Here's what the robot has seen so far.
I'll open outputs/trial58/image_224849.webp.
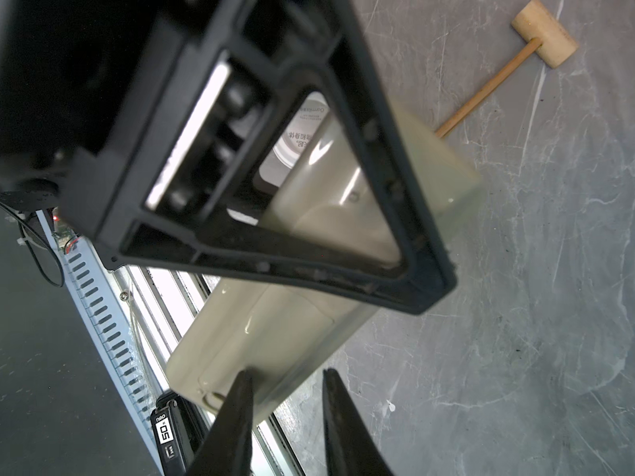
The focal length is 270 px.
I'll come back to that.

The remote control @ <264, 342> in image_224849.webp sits 90 millimeters from the camera.
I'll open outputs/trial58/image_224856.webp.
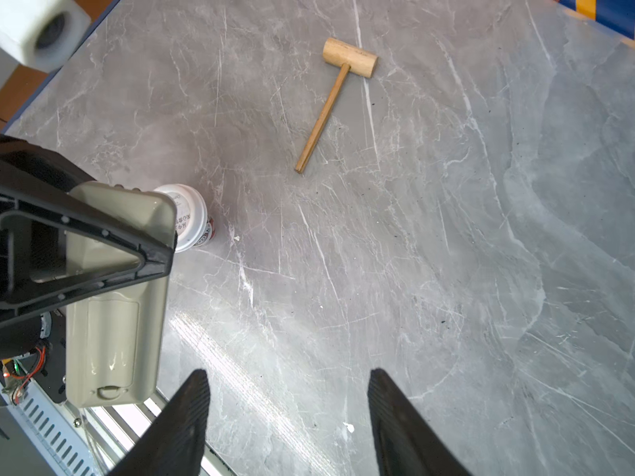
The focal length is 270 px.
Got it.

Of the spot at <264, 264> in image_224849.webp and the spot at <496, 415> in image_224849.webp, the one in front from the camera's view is the spot at <264, 264> in image_224849.webp.
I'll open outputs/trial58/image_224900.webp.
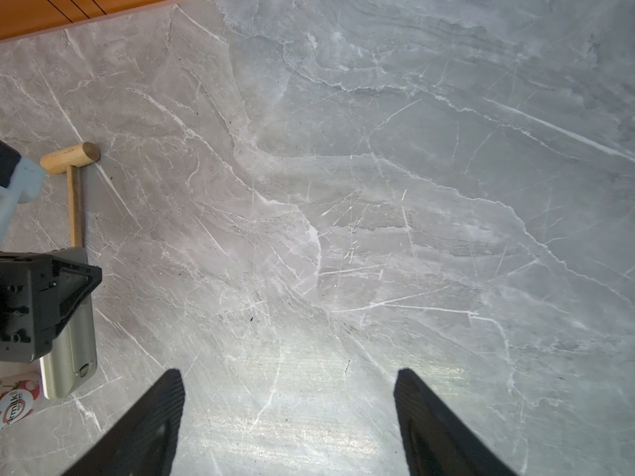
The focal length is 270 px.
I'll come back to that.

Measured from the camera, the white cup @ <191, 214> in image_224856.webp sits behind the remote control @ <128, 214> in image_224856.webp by 145 millimeters.
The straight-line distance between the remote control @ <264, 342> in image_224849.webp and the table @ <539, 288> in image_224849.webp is 369 millimeters.
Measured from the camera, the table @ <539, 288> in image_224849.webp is 337 millimeters away.
